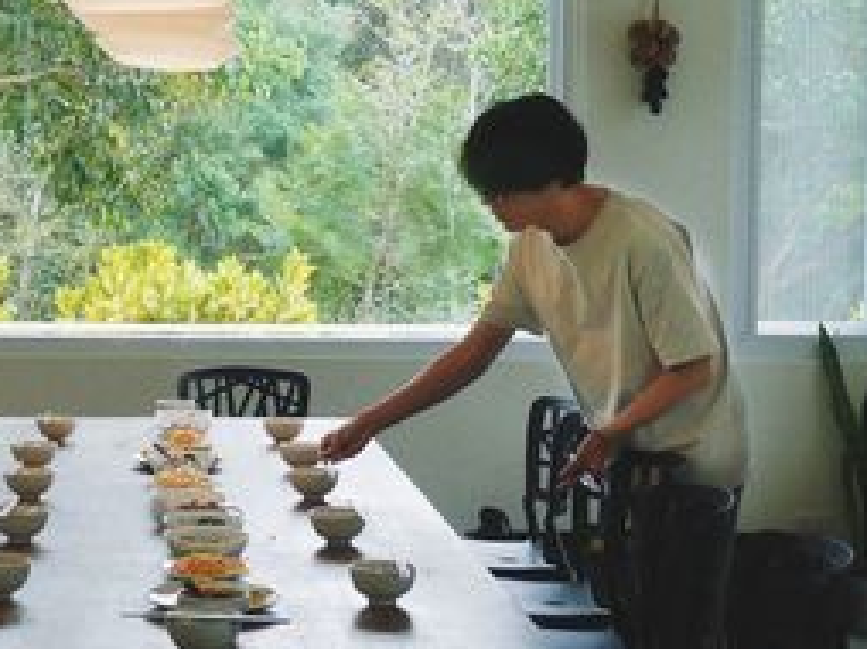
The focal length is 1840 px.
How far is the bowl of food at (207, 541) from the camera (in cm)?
310.4
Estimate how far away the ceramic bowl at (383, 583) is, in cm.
279.9
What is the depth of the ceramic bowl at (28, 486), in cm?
361.3
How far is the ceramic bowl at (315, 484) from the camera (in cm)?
366.6
